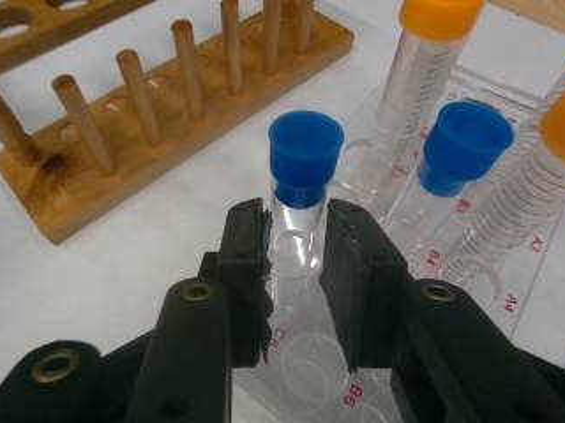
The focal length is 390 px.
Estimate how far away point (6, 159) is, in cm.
21.4
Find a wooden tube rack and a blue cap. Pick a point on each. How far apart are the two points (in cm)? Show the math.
Wooden tube rack: at (66, 192), depth ~ 20.1 cm
Blue cap: at (306, 134), depth ~ 7.1 cm
Difference across the image ~ 11.0 cm
Depth difference = 20.1 - 7.1 = 13.0 cm
Total distance = sqrt(difference across the image**2 + depth difference**2) = sqrt(11.0**2 + 13.0**2) = 17.0 cm
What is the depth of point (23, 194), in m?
0.20
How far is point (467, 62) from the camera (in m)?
0.28
